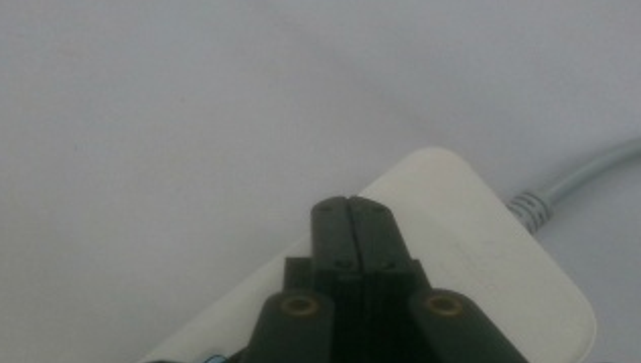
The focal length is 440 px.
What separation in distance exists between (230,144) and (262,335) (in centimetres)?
10.1

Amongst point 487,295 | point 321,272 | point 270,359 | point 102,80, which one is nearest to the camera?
point 270,359

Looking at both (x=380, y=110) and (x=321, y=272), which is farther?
(x=380, y=110)

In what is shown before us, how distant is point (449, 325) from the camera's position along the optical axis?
0.220 ft

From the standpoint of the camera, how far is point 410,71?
174 mm

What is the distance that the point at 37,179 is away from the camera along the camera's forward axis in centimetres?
14.4

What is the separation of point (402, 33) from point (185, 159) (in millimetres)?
98

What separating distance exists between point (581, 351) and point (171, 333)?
117mm

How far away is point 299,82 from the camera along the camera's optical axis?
16.7cm

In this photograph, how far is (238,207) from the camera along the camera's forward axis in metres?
0.149

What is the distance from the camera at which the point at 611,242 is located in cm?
16.0

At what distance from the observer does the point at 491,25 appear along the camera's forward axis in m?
0.186

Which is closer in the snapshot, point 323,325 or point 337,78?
point 323,325

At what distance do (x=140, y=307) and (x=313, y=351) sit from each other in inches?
3.71

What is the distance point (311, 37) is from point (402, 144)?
0.180ft

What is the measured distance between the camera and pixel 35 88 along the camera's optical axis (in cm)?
15.4

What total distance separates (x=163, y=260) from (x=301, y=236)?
0.046m

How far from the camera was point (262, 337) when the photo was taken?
6.4 cm

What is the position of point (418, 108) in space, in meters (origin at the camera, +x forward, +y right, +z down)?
(0.170, 0.037, -0.027)

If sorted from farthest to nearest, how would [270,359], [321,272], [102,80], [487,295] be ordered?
[102,80] > [487,295] > [321,272] > [270,359]

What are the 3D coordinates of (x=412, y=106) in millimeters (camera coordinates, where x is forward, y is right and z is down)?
(170, 35, -28)

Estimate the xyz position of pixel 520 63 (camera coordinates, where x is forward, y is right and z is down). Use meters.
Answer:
(0.182, 0.080, -0.047)

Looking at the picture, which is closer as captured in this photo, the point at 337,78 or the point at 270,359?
the point at 270,359
